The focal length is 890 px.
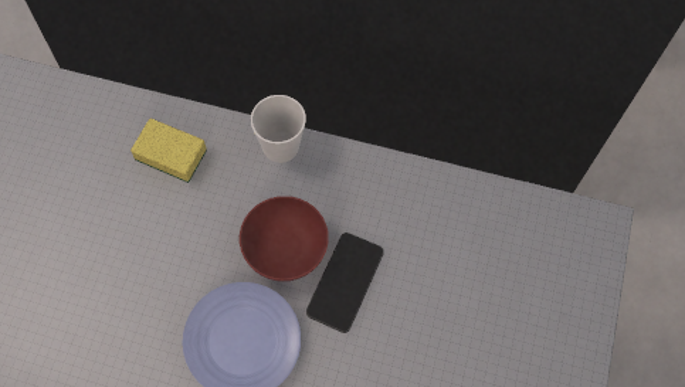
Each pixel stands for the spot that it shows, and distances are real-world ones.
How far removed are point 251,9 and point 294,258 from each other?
2.051ft

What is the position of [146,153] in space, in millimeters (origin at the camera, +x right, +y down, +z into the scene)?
(-329, -67, 1482)

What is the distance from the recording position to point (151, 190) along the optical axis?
1497mm

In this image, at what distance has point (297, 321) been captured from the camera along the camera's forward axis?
4.576 feet

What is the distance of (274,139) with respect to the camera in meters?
1.535

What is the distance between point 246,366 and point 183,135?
0.402 meters

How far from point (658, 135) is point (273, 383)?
4.908 ft

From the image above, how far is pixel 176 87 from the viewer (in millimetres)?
2242

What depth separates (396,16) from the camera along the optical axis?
5.652 ft

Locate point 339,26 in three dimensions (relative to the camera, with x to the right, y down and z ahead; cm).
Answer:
(-0.6, -33.9, 180.3)

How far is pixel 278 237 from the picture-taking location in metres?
1.464

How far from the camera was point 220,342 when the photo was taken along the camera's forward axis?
139.4cm

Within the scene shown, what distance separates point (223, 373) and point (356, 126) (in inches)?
37.29

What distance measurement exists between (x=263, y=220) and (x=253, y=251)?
0.055m

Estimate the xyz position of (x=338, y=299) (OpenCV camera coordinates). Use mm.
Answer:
(-7, 168, 1421)

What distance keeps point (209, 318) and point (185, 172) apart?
0.811 ft

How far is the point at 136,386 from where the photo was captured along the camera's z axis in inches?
53.87

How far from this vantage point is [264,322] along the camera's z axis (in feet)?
4.620
